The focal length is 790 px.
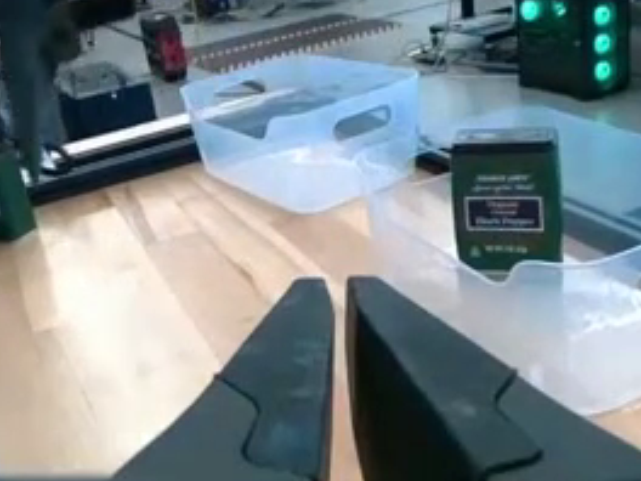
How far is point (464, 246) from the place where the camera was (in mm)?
488

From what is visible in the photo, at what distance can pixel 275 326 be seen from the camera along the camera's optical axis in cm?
8.9

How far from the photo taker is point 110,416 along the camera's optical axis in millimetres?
405

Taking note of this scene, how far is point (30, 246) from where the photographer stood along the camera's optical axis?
62.9 cm

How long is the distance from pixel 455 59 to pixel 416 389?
401.3 cm

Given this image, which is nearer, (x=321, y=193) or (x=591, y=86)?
(x=321, y=193)

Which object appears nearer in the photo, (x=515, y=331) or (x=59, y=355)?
(x=515, y=331)

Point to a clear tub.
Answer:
(617,246)

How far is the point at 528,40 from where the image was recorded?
3.52 meters

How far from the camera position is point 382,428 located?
88 millimetres

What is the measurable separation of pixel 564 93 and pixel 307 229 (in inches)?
124.95

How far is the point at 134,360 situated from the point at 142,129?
17.03 inches

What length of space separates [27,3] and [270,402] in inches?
9.67

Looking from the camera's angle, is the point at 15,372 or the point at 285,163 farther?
the point at 285,163

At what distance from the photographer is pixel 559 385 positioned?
35.7 cm

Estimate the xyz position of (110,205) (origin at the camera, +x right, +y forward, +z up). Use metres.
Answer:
(-0.190, 0.691, 0.032)

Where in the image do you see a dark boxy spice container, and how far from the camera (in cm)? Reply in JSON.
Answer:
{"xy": [503, 205], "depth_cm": 46.4}

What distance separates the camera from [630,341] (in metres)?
0.35

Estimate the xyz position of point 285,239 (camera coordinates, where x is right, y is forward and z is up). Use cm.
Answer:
(-2.7, 57.3, 0.1)
